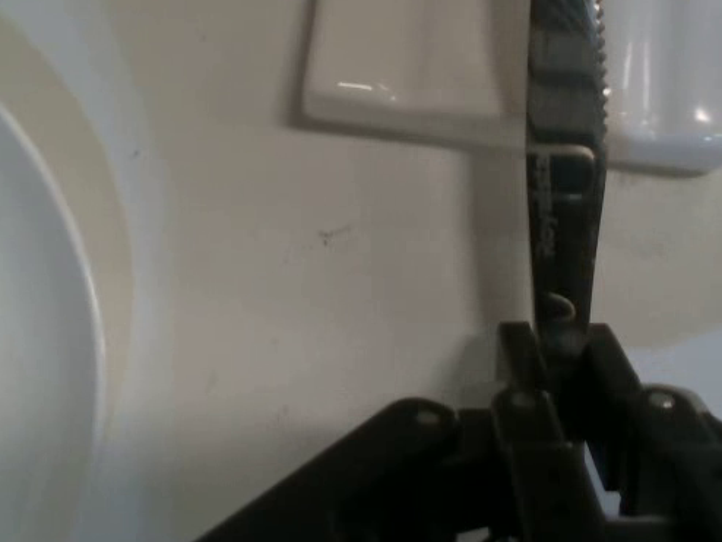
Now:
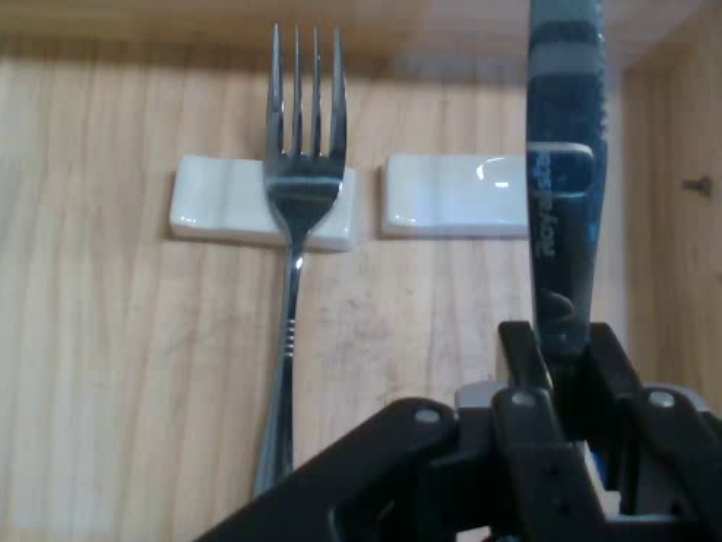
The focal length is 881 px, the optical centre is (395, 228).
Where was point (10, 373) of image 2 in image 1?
out of view
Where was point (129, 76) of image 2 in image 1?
out of view
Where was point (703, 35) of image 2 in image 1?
out of view
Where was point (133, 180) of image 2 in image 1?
out of view
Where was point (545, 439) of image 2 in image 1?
on the gripper
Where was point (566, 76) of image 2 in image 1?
moved
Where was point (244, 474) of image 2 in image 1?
out of view
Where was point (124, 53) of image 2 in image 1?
out of view
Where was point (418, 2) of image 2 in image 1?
out of view
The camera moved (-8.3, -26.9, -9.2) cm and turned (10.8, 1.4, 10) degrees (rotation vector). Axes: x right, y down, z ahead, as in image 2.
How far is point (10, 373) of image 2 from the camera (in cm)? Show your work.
Match in image 1: out of view, so can't triangulate
Depth by eye ~ 36.1 cm
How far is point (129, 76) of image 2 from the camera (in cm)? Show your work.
Match in image 1: out of view, so can't triangulate
Depth by eye ~ 40.0 cm
